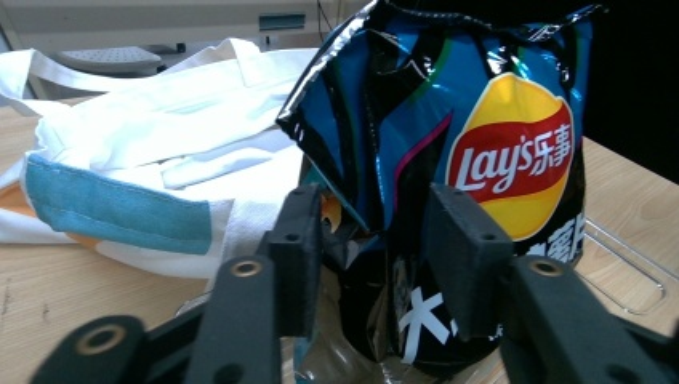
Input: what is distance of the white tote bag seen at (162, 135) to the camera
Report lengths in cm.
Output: 32.0 cm or so.
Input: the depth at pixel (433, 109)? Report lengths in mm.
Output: 106 mm from the camera.
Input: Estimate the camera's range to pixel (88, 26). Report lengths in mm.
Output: Somewhere near 1148 mm.
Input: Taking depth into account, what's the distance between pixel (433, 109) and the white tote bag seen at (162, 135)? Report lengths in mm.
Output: Approximately 289 mm.
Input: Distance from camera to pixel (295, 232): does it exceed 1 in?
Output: yes
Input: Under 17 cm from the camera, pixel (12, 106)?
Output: no
